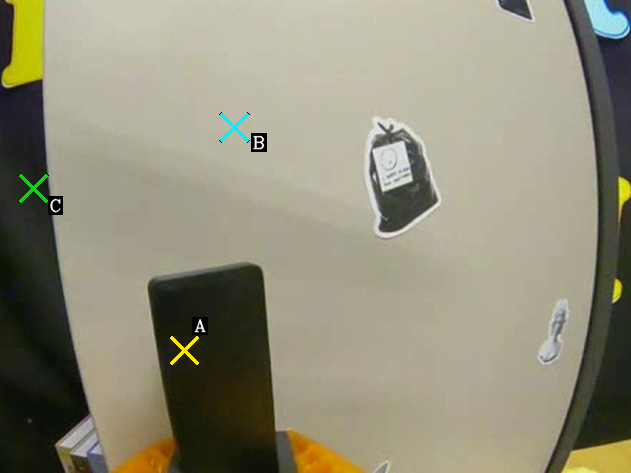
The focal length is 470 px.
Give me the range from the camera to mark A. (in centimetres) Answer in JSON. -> {"value_cm": 10.8}
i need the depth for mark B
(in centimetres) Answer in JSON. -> {"value_cm": 13.8}
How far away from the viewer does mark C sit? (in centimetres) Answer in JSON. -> {"value_cm": 75.3}
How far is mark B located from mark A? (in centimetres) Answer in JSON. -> {"value_cm": 7.7}
